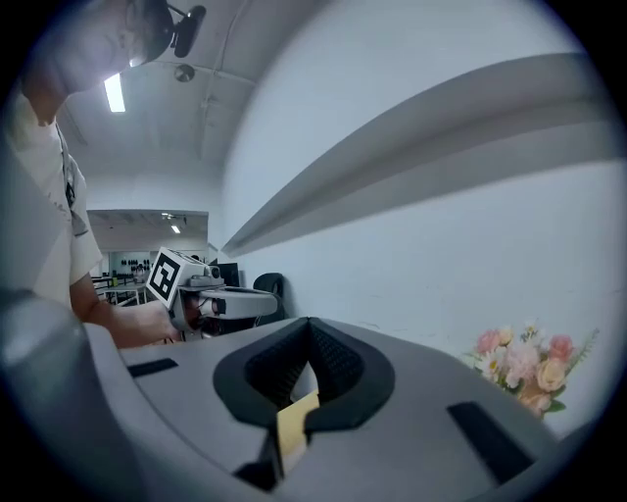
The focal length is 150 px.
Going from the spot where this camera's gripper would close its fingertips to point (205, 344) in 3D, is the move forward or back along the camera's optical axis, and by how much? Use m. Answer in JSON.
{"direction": "back", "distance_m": 0.047}

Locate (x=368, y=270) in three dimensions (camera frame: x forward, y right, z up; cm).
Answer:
(45.2, 18.2, -6.9)

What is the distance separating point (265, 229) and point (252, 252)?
0.416 metres

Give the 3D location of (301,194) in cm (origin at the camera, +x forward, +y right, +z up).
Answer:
(61.4, -4.5, 23.2)

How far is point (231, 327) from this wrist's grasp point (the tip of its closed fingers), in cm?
16.2

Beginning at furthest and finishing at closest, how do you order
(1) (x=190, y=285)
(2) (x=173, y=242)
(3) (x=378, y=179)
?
1. (2) (x=173, y=242)
2. (3) (x=378, y=179)
3. (1) (x=190, y=285)

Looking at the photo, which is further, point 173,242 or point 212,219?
point 173,242

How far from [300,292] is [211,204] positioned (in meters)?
2.764

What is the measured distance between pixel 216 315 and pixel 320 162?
431mm

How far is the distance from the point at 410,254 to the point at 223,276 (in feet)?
5.659

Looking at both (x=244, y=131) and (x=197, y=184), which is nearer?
(x=244, y=131)

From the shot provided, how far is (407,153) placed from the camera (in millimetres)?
331

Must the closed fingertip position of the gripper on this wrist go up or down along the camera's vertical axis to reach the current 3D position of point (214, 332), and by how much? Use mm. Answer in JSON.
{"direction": "down", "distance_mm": 68}

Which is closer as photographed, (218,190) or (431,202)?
(431,202)

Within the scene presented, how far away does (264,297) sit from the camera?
0.176m

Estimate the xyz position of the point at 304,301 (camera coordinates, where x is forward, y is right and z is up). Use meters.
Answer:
(0.730, -0.039, -0.271)

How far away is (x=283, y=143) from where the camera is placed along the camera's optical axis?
1.741 feet

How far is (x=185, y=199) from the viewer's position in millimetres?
2177

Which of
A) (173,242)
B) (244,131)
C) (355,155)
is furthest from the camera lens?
(173,242)

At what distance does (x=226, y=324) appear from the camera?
7.58 inches

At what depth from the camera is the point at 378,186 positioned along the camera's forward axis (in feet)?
1.350

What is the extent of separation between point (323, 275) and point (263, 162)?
25.91 inches

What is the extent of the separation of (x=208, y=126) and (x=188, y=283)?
2910 millimetres

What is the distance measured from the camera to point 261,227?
1.148m

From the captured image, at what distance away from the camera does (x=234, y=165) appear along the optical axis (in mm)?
1446

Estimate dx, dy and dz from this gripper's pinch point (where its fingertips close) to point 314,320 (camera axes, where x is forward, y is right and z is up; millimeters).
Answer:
(-1, 9, -1)

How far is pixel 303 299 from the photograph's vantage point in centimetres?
73.8
